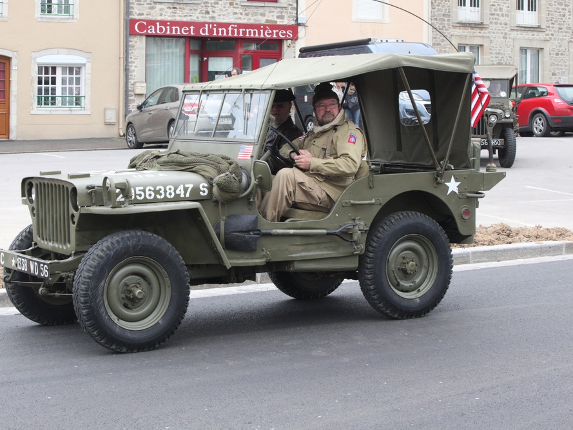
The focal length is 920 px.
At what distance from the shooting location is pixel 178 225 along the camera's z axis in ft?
21.1

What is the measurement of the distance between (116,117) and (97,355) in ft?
73.4

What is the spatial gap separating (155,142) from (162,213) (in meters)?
17.4

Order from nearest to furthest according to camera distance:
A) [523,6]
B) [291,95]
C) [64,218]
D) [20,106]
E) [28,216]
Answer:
[64,218], [291,95], [28,216], [20,106], [523,6]

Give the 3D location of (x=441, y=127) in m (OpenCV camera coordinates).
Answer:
(1.32, -0.74, 7.85)

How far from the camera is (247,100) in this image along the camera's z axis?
6.90 metres

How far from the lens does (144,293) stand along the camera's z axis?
614 cm

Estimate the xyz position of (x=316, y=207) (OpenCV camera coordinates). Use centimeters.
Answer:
(23, -6, 697)

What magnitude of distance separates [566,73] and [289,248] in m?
32.8

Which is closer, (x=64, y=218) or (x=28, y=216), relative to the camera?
(x=64, y=218)

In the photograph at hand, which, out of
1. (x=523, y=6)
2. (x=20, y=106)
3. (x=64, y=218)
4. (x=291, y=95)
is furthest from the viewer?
(x=523, y=6)

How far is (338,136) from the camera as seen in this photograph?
7152 millimetres

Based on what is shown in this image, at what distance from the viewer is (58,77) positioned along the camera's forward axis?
2712 centimetres

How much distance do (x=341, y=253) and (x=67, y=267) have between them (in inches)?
81.3

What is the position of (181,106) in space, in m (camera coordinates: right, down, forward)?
(-0.87, -0.90, 7.61)

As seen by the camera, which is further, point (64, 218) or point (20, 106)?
point (20, 106)

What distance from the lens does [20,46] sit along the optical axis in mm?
26367

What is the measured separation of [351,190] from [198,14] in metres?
22.6

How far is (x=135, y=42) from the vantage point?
27.7 meters

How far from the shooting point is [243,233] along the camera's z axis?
6.48 m

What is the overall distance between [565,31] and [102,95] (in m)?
19.6

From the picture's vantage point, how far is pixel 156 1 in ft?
90.9

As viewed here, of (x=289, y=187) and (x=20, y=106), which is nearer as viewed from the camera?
(x=289, y=187)
